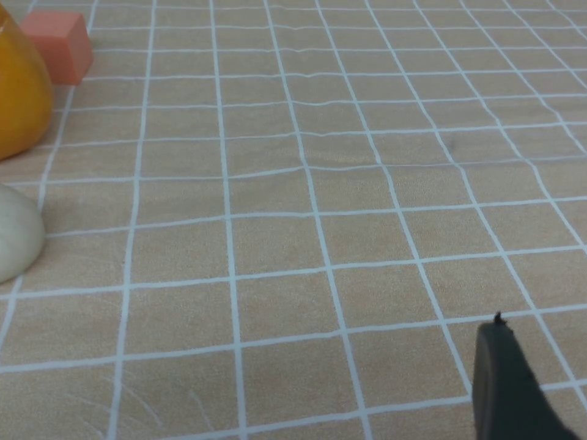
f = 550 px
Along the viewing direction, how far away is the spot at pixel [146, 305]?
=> Roughly 26.2 cm
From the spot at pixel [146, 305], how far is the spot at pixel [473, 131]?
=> Roughly 24.6 cm
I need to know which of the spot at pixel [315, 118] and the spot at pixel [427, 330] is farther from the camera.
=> The spot at pixel [315, 118]
